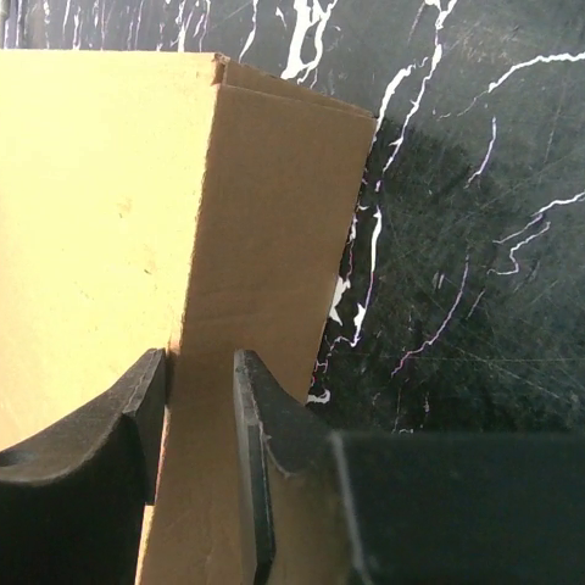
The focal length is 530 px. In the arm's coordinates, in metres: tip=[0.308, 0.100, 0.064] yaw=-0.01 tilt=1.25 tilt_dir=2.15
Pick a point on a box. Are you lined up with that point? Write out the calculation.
Box: at (170, 165)
Where the gripper would land if lowered vertically: (198, 360)
Gap right in the picture ≈ 0.003 m
Gap up in the picture ≈ 0.054 m
Picture right, in the arm's axes = (cos(yaw), sin(yaw)) = (cos(-0.01), sin(-0.01)) = (1.000, -0.010)
Picture up, in the arm's axes = (-sin(yaw), cos(yaw)) = (0.010, 1.000)
Move = gap right × picture right + gap up × picture up = 0.003 × (1.000, -0.010) + 0.054 × (0.010, 1.000) = (0.004, 0.054) m
New position = tip + move = (0.308, 0.100) + (0.004, 0.054) = (0.312, 0.154) m
Distance to move = √(0.004² + 0.054²) = 0.054 m
Lined up (within 0.02 m)? 0.054 ≥ 0.02, so no
